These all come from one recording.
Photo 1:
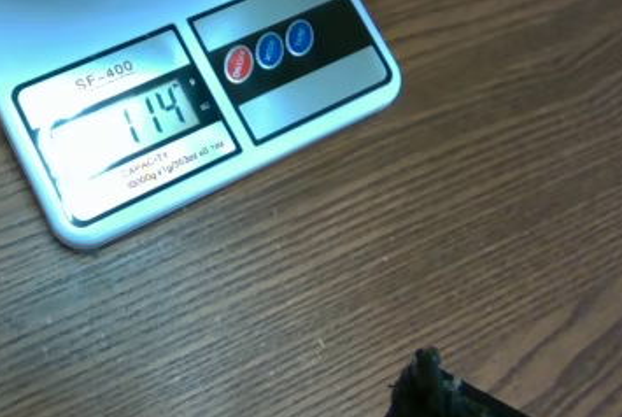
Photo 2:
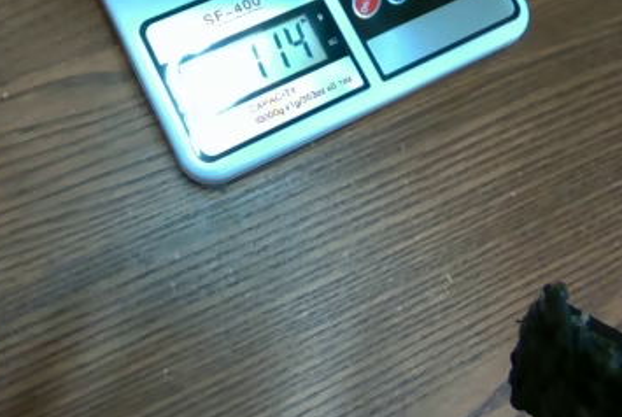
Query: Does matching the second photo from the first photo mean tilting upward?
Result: no
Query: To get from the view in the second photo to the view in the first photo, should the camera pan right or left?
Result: right
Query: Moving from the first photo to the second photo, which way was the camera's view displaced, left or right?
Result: left
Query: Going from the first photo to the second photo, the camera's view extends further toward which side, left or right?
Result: left
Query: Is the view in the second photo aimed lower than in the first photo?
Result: yes
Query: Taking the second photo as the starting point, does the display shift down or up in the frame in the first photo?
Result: down
